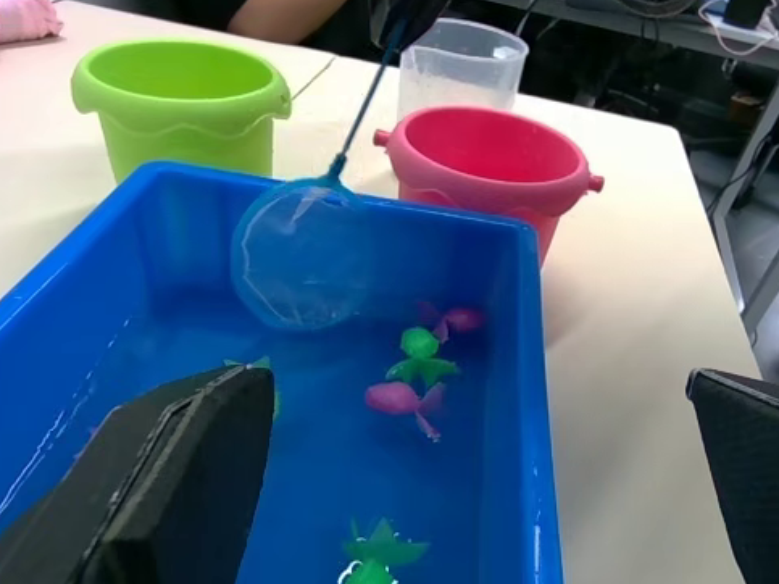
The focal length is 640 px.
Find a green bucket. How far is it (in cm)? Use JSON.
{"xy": [187, 102], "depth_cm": 35.7}
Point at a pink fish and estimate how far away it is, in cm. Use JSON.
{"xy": [395, 397], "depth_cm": 28.5}
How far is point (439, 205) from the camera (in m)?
0.331
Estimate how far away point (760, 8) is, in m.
1.007
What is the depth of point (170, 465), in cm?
6.4
